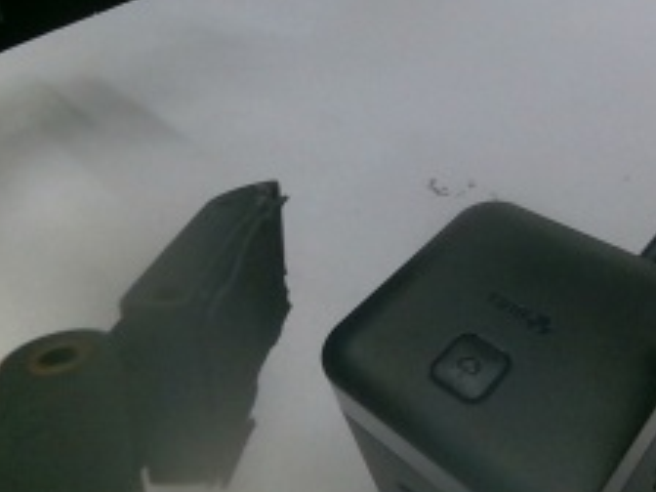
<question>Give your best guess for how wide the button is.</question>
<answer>My estimate is 1.0 cm.</answer>
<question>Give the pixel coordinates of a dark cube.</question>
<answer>(519, 367)</answer>
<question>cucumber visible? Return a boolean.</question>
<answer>false</answer>
